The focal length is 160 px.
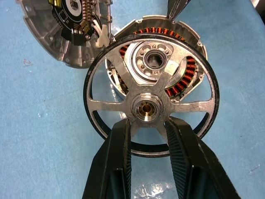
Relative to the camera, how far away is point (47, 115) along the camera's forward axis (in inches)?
6.63

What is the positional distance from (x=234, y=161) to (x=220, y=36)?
138mm

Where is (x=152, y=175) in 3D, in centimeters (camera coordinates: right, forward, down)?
(1.9, 16.2, 7.2)

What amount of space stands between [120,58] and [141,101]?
0.027 metres

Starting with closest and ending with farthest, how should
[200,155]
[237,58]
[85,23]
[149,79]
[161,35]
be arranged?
[200,155] → [161,35] → [85,23] → [149,79] → [237,58]

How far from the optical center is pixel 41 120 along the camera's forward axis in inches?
6.59

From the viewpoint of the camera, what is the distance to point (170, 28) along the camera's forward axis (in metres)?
0.152

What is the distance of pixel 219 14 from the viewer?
0.189 meters

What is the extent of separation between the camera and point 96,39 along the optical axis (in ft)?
0.435

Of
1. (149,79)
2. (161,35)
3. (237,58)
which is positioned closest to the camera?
(161,35)

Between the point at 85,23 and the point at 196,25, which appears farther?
the point at 196,25

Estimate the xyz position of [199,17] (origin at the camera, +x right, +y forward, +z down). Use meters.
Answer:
(0.077, 0.188, -0.101)

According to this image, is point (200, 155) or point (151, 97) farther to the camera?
point (151, 97)

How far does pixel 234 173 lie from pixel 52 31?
20.0 centimetres

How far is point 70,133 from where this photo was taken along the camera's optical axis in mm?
166

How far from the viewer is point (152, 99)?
9.3 cm

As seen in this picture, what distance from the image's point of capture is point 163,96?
9.4cm

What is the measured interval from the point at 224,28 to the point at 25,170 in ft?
0.868

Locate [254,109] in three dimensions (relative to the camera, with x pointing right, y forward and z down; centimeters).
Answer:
(12.9, 17.2, 0.7)

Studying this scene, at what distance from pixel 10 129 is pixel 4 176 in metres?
0.046

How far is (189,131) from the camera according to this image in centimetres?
7.7

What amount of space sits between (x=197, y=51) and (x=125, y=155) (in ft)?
0.213

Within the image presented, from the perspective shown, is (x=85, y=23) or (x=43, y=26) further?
(x=85, y=23)
